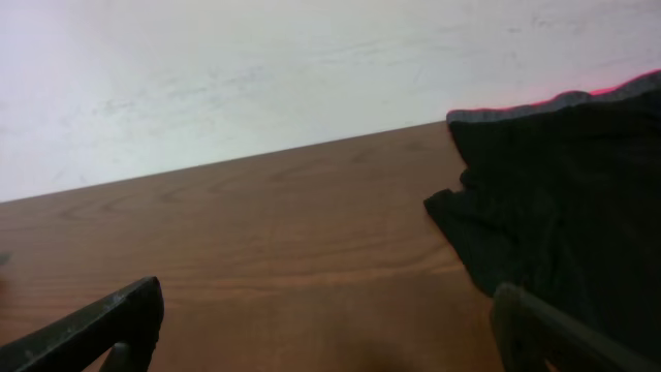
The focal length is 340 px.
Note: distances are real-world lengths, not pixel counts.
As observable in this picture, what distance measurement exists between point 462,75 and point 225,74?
15.53 inches

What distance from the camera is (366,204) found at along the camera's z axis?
1.407 ft

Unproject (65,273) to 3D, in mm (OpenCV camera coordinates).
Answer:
(-342, 116, 433)

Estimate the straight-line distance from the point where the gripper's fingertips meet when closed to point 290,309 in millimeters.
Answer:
232

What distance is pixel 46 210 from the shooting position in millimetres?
622

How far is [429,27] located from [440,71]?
0.073 m

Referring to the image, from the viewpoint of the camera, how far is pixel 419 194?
423 millimetres

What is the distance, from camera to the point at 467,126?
0.537m

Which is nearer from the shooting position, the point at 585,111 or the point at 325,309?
the point at 325,309

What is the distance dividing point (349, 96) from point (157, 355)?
45.4cm

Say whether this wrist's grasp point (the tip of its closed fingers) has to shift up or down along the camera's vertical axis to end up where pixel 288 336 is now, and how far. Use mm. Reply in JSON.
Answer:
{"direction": "down", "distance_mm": 95}

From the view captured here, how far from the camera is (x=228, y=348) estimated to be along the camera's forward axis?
0.287 metres

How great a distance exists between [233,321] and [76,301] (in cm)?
21.1

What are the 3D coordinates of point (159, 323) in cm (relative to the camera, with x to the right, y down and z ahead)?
(-4.8, 4.0, 9.5)

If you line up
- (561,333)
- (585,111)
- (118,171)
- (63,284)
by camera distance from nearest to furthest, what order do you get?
(561,333), (63,284), (585,111), (118,171)

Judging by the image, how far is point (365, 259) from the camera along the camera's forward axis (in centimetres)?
34.5

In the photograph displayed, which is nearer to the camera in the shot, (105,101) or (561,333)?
(561,333)

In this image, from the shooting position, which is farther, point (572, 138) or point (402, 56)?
point (402, 56)

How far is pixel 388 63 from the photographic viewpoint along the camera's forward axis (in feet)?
1.790

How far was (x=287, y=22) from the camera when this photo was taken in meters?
0.517

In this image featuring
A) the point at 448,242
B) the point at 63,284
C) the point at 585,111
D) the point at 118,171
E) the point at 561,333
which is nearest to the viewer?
the point at 561,333

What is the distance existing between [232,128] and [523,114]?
1.626 feet

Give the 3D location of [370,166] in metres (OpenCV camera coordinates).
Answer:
(0.065, -0.027, 0.510)

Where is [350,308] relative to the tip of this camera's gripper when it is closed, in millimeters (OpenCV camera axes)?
(21, 75, 202)

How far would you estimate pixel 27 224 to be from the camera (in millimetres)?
584

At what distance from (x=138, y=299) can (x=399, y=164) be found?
44.6 centimetres

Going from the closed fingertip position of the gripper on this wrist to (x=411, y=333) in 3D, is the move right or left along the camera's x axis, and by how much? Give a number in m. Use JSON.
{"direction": "right", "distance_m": 0.067}
